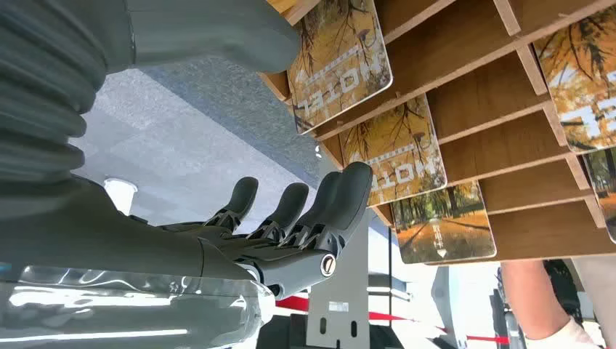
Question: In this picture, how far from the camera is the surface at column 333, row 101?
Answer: 14.0 centimeters.

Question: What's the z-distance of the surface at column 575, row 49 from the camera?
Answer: 12.0 centimeters.

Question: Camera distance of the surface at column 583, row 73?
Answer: 11.8 centimeters.

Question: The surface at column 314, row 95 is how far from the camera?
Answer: 14.8 centimeters.

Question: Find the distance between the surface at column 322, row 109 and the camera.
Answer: 14.4 centimeters.

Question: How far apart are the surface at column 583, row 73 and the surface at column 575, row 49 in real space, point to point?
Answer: 1.0 centimeters.

